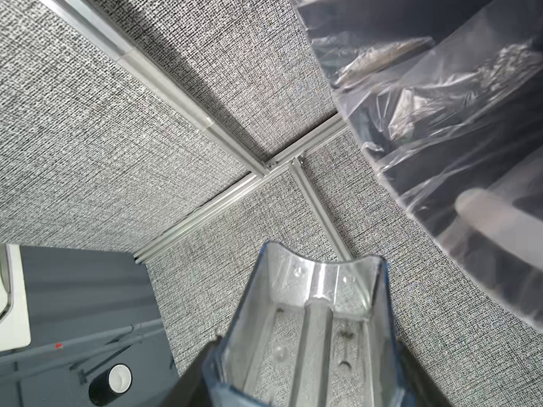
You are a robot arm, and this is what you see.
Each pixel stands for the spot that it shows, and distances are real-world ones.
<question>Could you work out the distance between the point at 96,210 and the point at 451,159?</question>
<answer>roughly 69.1 cm</answer>
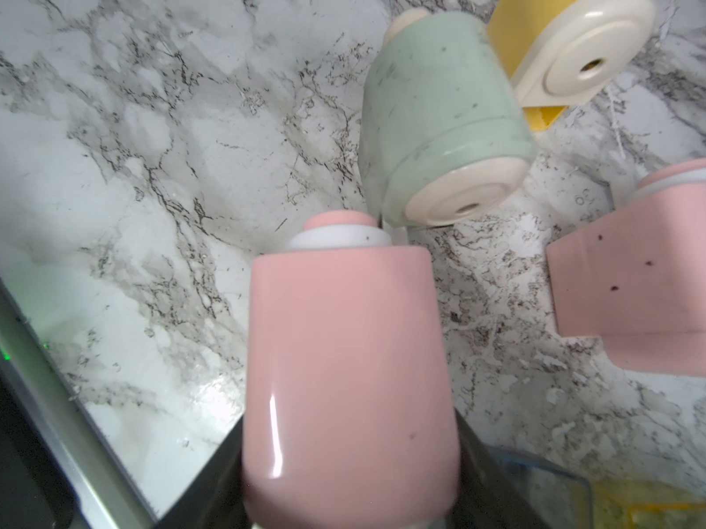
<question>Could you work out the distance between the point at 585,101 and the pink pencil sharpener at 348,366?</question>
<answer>roughly 18.8 cm</answer>
